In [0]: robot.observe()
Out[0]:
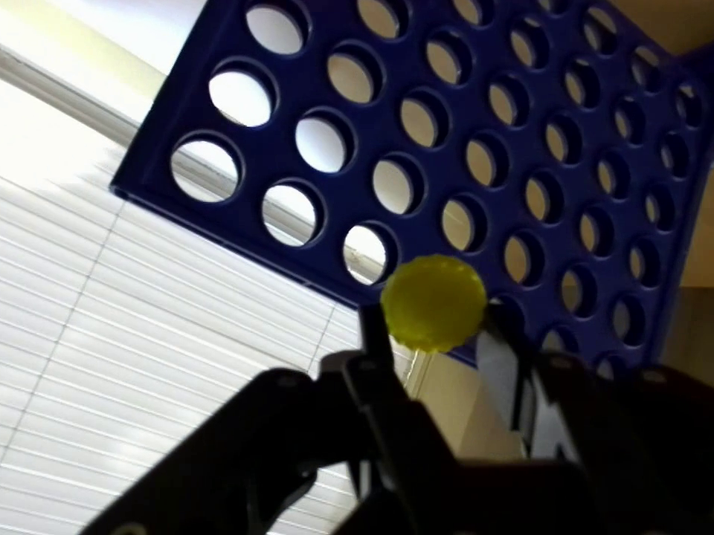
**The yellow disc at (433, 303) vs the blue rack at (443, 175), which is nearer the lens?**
The yellow disc

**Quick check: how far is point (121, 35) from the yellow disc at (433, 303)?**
24.4in

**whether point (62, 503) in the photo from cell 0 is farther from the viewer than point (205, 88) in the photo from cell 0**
Yes

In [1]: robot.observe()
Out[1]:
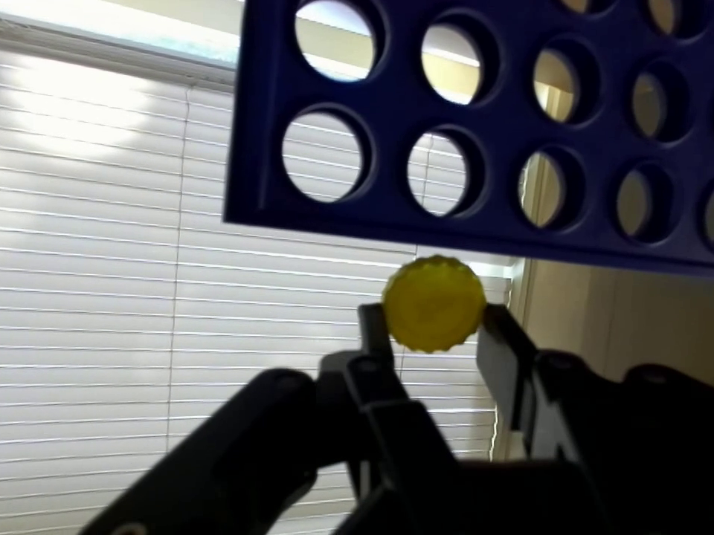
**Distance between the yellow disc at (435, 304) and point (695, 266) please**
4.0in

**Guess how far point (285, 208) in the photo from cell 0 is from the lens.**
30.9in

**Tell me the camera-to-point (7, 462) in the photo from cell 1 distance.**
23.4in

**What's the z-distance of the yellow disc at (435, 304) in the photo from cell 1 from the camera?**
6.2in

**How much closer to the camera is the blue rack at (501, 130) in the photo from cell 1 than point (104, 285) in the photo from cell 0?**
19.7in

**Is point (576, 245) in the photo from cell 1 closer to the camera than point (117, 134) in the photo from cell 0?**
Yes

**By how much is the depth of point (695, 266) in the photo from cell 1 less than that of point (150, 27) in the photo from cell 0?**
15.4in

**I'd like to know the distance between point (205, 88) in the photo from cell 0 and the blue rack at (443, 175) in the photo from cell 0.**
4.1in

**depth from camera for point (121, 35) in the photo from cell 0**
24.6in

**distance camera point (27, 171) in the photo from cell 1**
22.9in

